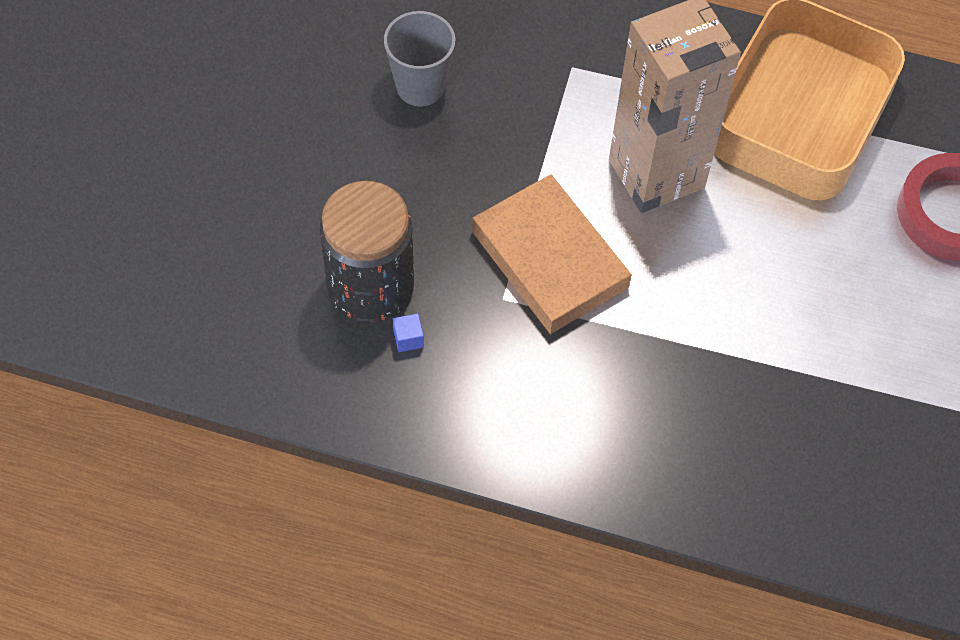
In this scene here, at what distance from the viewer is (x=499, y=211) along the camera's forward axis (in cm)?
153.3

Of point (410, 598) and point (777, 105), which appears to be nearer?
point (777, 105)

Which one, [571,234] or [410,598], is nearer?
[571,234]

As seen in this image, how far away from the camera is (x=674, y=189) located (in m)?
1.554

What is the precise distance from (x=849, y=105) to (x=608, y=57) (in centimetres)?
24.6

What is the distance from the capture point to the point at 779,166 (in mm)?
1558

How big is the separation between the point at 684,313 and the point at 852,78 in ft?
1.071

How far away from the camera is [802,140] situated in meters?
1.606

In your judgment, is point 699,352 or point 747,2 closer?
point 699,352

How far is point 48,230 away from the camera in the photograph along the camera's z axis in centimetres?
154.6

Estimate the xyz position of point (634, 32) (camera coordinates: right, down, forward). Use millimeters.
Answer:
(133, -248, 1405)

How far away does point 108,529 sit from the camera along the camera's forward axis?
7.332 ft

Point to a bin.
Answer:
[807,98]

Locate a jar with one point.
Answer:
(367,251)

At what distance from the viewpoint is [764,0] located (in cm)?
268.3

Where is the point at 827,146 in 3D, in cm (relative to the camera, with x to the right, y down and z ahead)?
(34.2, -17.1, 160.4)

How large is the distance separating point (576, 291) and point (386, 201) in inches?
7.94

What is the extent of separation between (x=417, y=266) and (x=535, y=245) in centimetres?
11.4

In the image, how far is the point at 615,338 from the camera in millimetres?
1504
